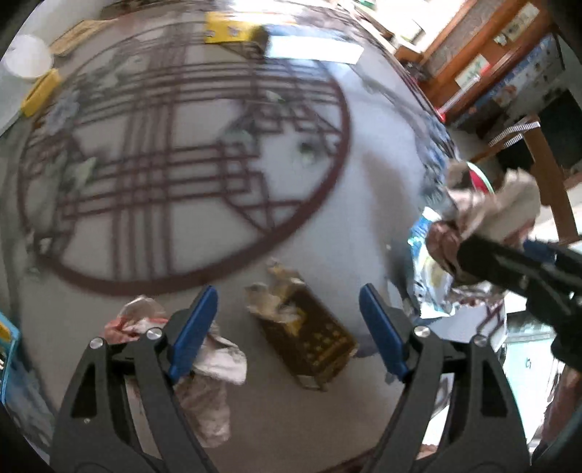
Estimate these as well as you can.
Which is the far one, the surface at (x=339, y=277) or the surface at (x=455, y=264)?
surface at (x=339, y=277)
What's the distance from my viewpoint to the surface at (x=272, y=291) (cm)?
14.8
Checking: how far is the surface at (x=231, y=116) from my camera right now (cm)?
18.8
